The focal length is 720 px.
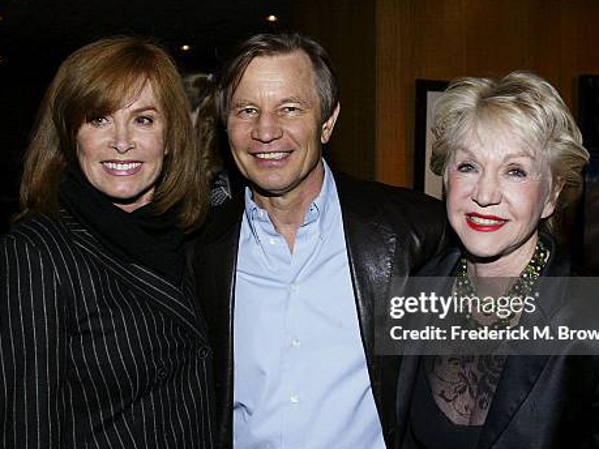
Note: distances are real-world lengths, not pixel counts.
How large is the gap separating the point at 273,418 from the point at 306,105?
2.32ft

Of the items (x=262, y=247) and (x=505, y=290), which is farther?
(x=262, y=247)

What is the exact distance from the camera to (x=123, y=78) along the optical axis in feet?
4.51

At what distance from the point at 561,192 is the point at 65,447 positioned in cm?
101

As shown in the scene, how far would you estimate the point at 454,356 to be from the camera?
1342 millimetres

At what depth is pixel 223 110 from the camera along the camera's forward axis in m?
1.72

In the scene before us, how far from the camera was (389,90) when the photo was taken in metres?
3.21

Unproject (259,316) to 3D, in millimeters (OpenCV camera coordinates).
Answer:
(-90, 204, 1592)

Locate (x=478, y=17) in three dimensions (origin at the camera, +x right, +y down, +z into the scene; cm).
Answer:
(84, -97, 339)

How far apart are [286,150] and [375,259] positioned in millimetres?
316

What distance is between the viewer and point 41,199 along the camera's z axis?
4.54 ft

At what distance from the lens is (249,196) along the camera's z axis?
1.76m

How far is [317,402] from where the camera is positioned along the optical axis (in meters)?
1.54

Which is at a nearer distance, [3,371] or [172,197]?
[3,371]

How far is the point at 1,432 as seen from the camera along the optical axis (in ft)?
3.76

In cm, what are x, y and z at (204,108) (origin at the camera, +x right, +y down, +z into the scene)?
(-28, -34, 214)

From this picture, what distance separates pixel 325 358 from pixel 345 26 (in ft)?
7.22

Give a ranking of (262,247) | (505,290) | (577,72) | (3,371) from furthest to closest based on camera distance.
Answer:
(577,72) → (262,247) → (505,290) → (3,371)

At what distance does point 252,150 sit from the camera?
164cm

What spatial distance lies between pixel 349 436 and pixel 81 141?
83 cm

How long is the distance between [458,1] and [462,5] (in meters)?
0.03

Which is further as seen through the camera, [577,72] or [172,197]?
[577,72]

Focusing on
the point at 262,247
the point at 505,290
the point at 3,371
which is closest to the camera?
the point at 3,371
